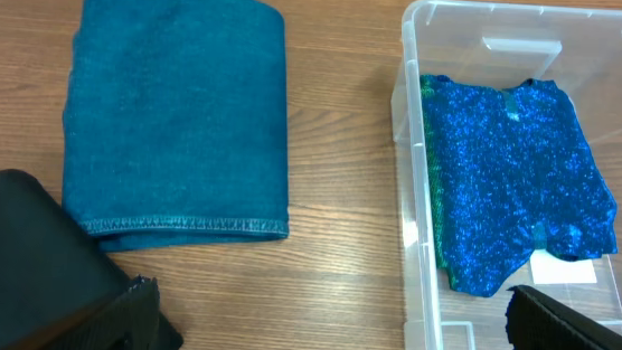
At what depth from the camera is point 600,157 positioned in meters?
0.410

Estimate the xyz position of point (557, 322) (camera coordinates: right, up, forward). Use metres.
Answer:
(0.050, -0.030, 0.071)

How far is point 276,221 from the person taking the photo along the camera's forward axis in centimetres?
36.2

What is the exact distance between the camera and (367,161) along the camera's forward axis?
426mm

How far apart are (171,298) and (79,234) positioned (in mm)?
104

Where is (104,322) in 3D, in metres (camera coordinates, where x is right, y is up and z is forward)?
(-0.042, -0.030, 0.077)

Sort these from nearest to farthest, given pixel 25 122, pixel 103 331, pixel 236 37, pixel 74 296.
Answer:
pixel 103 331, pixel 74 296, pixel 236 37, pixel 25 122

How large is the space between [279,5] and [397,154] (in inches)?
10.41

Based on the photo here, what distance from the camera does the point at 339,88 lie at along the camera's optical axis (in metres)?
0.457

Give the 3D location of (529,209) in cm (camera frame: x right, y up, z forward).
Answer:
(22.5, -3.6, 35.9)

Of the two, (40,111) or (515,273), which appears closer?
(515,273)

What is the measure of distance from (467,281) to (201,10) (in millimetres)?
400

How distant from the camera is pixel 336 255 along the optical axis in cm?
39.1

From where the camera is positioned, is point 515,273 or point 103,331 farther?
point 515,273

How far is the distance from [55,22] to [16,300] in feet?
1.139

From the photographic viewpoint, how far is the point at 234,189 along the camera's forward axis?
14.11 inches

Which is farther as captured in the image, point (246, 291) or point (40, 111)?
point (40, 111)

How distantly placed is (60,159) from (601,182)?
0.587 metres

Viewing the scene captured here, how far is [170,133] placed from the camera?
0.367 m

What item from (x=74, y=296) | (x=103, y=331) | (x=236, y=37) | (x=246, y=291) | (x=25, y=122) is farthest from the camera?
(x=25, y=122)

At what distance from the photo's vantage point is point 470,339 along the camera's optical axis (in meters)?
0.365

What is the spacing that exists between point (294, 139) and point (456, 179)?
0.188 m

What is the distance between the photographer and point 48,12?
0.483 metres
